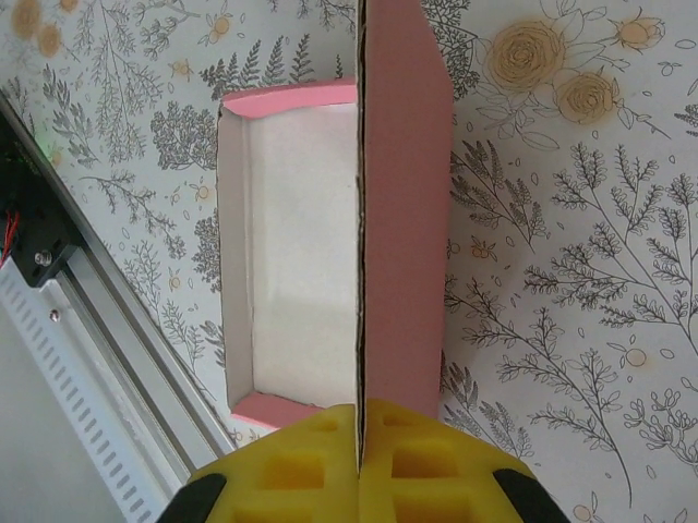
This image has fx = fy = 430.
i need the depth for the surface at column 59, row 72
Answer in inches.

Around 14.5 inches.

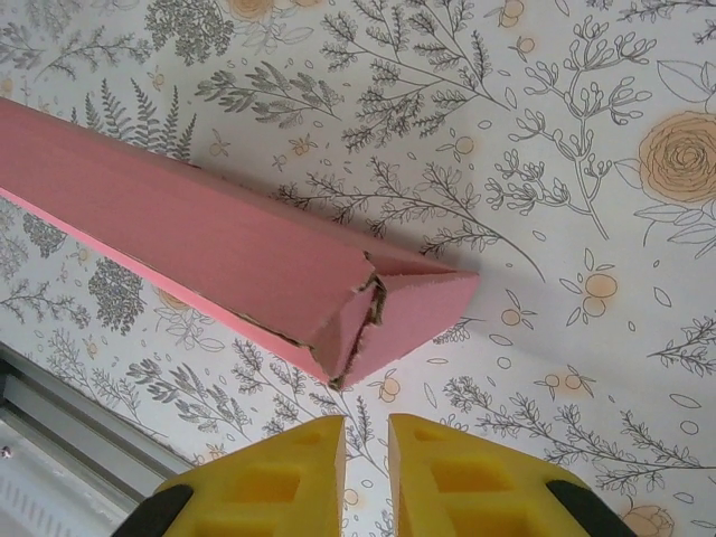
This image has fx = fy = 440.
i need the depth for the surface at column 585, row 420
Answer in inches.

Around 7.9 inches.

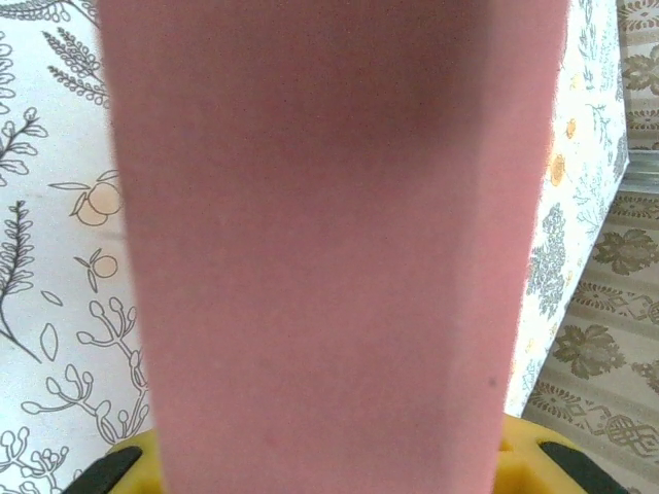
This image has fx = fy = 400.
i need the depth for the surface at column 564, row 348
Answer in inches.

Around 19.0 inches.

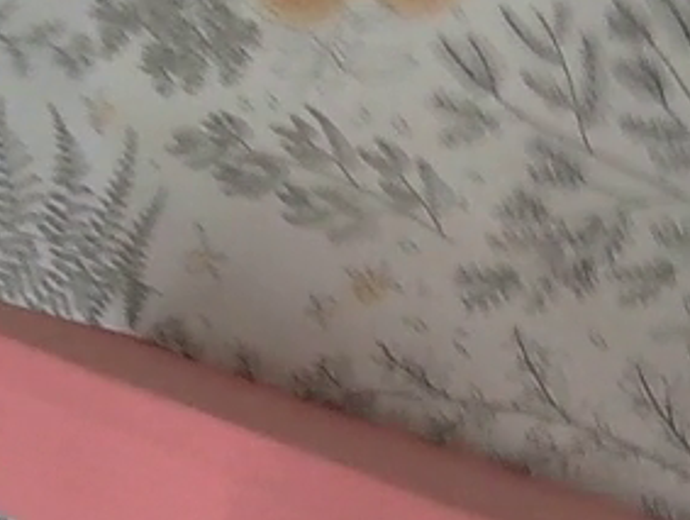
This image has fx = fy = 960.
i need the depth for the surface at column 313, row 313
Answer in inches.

Around 11.4 inches.

